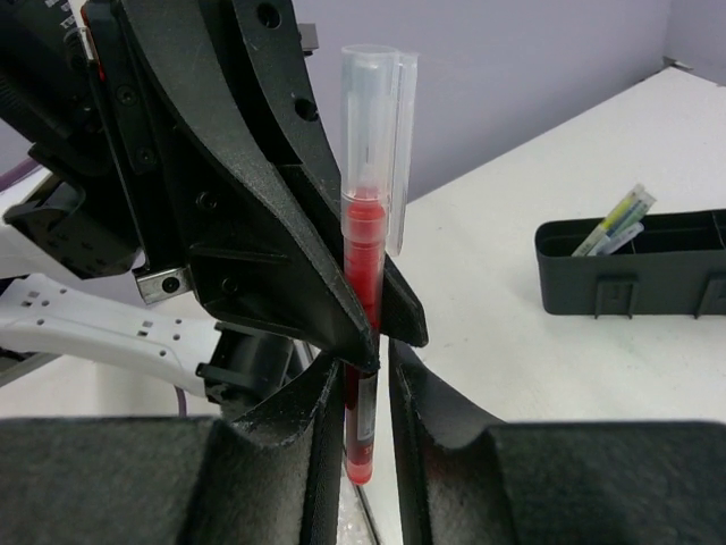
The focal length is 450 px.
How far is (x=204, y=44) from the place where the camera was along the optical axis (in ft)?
0.381

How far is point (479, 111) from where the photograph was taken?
69.6 cm

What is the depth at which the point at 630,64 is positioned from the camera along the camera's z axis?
73.9cm

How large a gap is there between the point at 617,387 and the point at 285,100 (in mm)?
426

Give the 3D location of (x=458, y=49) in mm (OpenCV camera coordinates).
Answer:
(122, -322, 621)

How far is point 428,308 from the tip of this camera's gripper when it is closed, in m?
0.418

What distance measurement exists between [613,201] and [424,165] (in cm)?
28.4

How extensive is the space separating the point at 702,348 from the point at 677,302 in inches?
1.88

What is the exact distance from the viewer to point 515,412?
444 millimetres

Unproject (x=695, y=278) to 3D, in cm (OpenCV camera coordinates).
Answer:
(29.9, -0.1, 40.7)

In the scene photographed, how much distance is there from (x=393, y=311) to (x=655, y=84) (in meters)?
0.795

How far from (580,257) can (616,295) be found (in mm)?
69

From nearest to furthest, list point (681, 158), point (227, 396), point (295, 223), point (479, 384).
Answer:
point (295, 223), point (227, 396), point (479, 384), point (681, 158)

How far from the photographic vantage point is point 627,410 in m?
0.412

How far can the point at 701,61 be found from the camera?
69.2cm

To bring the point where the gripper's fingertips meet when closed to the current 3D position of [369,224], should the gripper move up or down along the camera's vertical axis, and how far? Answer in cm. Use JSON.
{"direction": "up", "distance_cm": 3.0}

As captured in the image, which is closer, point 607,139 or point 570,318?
point 570,318

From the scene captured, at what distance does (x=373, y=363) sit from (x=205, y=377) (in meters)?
0.323

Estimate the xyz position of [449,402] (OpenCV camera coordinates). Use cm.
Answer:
(1.6, 2.5, 9.2)

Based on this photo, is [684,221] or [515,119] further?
[515,119]

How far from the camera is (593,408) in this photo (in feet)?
1.388

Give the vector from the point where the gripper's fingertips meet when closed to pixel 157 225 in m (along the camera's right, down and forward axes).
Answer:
(-0.072, -0.036, 0.003)

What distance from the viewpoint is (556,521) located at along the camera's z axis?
0.112ft

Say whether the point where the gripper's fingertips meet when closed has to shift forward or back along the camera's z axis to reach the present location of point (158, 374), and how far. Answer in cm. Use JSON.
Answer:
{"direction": "forward", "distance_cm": 25.6}

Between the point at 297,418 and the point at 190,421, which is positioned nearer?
the point at 190,421

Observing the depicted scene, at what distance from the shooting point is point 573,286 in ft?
1.483

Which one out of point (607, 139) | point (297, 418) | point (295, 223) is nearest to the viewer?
point (297, 418)
